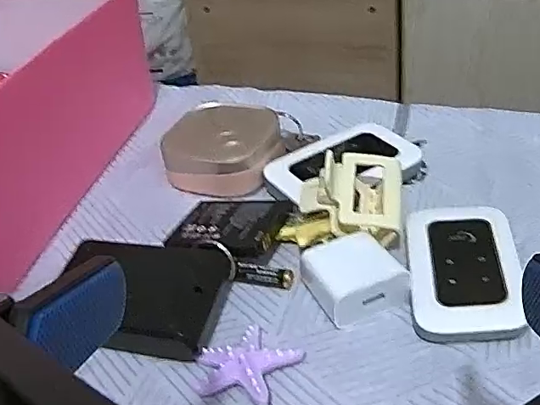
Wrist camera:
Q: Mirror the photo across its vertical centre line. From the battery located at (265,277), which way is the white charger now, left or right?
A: left
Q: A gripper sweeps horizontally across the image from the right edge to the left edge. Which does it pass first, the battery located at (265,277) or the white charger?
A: the white charger
